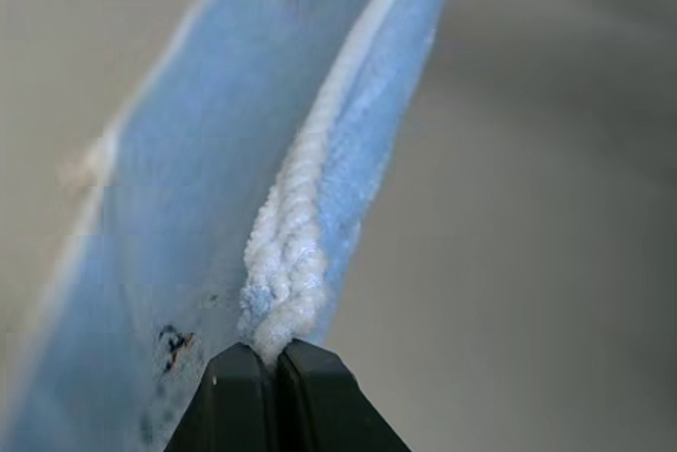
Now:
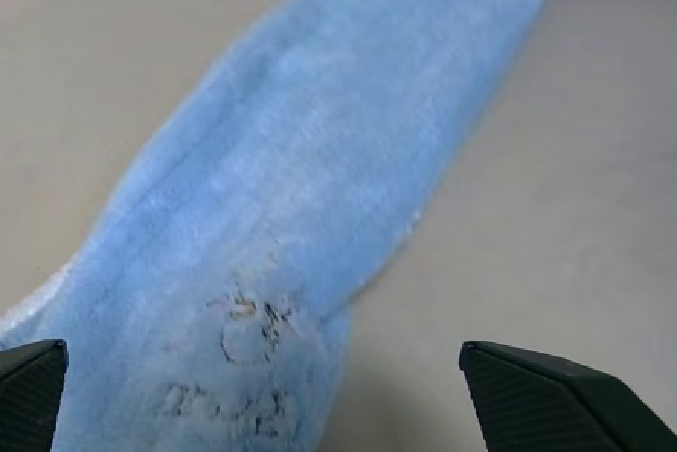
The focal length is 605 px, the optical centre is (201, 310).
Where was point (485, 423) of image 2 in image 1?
on the gripper
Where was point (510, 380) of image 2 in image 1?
on the gripper
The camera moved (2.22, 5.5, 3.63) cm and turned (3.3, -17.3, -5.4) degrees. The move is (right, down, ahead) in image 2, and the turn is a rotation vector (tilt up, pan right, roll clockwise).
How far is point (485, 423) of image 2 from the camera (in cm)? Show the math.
Same point in image 1: it moves with the camera, so can't triangulate
Estimated depth ≈ 9.9 cm
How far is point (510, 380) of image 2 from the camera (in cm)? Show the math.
Same point in image 1: it moves with the camera, so can't triangulate
Estimated depth ≈ 9.0 cm
